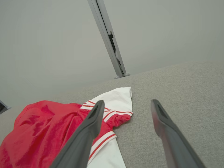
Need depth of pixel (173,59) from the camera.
Depth: 68.0cm.
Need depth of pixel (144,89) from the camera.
Depth: 33.7cm.
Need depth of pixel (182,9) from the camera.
Depth: 54.6cm.
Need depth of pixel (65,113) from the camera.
Depth: 29.4cm.
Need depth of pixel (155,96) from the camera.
Depth: 29.4cm.
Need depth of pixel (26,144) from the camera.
Depth: 24.6cm.
